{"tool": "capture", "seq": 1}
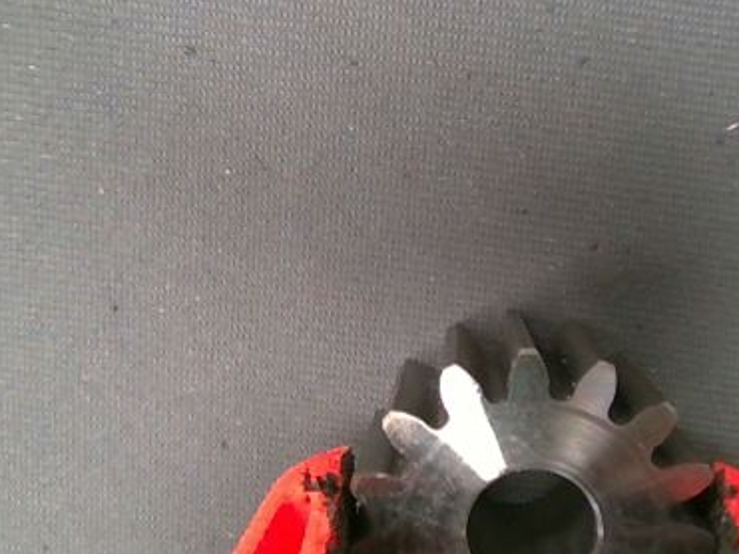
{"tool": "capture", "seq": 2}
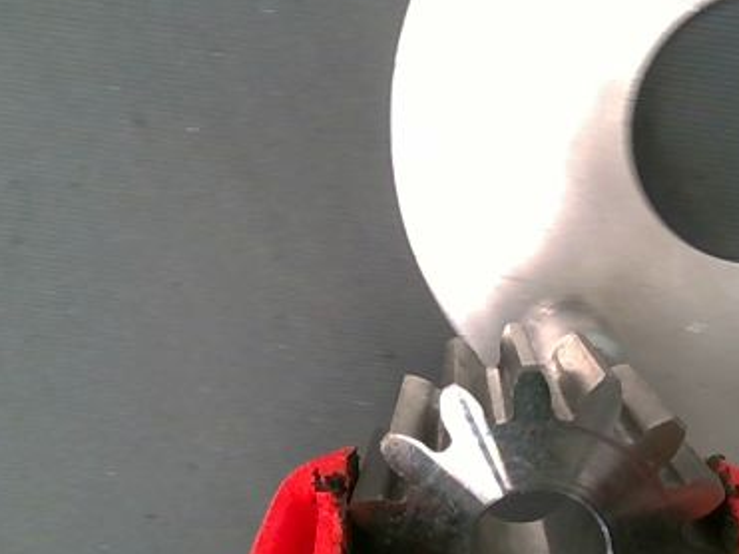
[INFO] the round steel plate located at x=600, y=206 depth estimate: 15.1 cm
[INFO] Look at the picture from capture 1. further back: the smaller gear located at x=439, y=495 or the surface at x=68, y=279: the surface at x=68, y=279
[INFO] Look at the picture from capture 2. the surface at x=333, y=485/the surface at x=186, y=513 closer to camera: the surface at x=333, y=485
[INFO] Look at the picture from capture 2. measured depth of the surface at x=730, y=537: 7.8 cm
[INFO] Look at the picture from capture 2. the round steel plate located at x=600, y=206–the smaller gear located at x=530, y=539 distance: 8.6 cm
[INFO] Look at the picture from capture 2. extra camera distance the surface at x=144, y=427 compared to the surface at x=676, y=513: 9.5 cm
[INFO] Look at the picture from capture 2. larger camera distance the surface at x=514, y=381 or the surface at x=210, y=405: the surface at x=210, y=405
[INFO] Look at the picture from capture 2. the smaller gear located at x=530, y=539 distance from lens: 8.1 cm
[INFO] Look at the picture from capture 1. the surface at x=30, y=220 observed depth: 11.8 cm
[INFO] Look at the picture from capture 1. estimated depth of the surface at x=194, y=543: 12.2 cm
